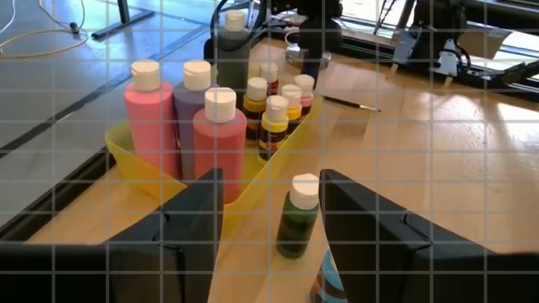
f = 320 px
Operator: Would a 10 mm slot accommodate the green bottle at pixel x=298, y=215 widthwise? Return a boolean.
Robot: false
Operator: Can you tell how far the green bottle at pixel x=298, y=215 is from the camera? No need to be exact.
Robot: around 299 mm
